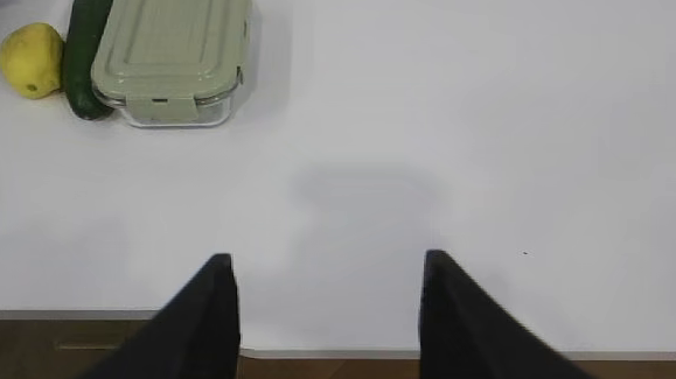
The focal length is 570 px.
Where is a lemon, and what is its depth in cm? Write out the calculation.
Location: (32, 49)
Edges: (30, 25), (30, 97)
Size in the image = 97 − 25 = 72 px
Real size ≈ 5.6 cm
Distance from the camera = focal length × real size / size in the image = 570 × 5.6 / 72 = 44.3 cm
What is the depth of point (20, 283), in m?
0.362
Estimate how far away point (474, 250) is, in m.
0.370
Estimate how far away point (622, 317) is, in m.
0.342
